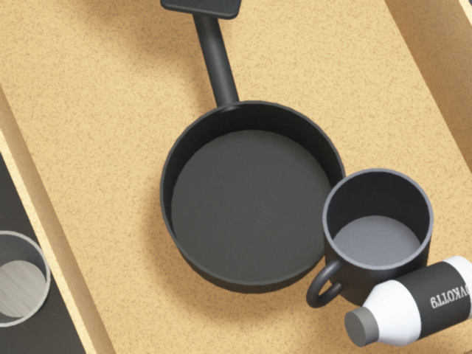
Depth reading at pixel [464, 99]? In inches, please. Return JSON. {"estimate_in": 44.4}
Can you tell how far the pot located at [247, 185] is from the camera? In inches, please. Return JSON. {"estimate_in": 47.6}
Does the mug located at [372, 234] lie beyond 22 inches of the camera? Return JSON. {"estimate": true}
